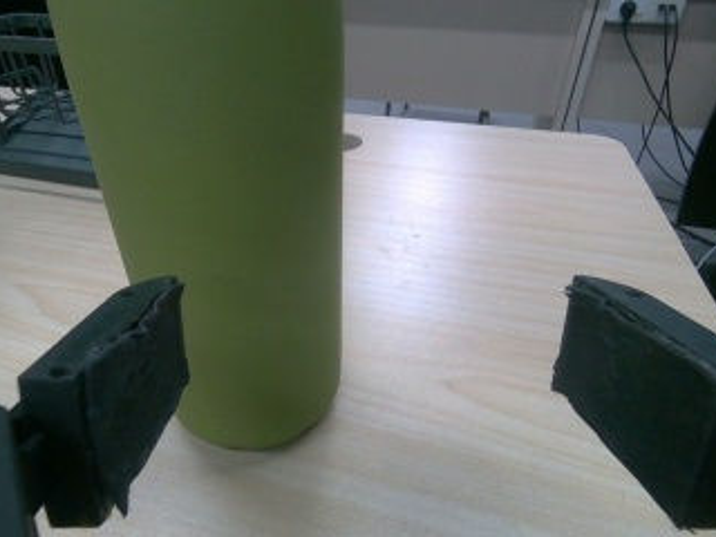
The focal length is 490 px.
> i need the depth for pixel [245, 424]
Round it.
Roughly 16cm.
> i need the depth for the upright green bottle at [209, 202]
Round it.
Roughly 12cm.
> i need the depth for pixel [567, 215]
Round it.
Roughly 34cm.
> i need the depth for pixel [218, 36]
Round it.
Roughly 10cm.
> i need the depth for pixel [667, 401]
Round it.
Roughly 7cm.
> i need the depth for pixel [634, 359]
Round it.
Roughly 8cm.
